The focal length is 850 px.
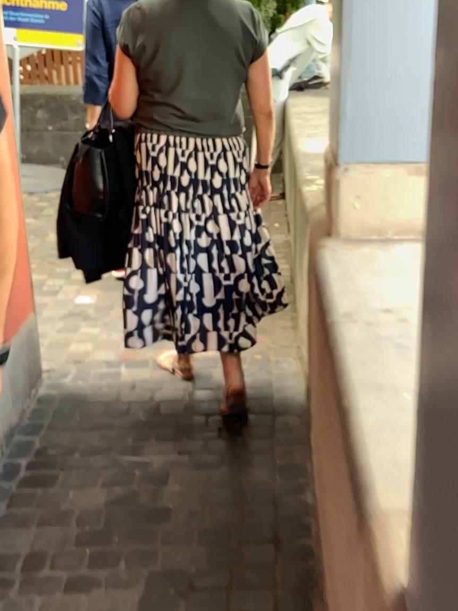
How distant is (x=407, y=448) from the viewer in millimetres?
1264

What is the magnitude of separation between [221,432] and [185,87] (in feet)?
3.70

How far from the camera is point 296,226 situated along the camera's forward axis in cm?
353

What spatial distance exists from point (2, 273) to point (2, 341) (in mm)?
95

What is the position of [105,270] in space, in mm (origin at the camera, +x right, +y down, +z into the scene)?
(-422, -122, 2953)

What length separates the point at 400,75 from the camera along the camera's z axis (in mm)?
2376

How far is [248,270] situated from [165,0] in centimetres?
89

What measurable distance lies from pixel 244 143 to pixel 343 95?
492mm

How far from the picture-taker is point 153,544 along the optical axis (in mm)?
2305

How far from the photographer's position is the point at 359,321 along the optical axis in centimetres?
184

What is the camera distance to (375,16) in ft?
7.59

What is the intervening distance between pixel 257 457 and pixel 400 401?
4.29 feet

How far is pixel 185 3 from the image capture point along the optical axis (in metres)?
2.59

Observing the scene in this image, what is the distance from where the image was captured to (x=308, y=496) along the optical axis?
8.11 feet

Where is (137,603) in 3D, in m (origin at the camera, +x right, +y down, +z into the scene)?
(-0.22, 0.72, 2.09)

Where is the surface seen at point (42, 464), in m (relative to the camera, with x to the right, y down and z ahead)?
(-0.58, 0.49, 2.70)

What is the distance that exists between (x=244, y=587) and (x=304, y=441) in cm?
76

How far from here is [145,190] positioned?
2.79 meters
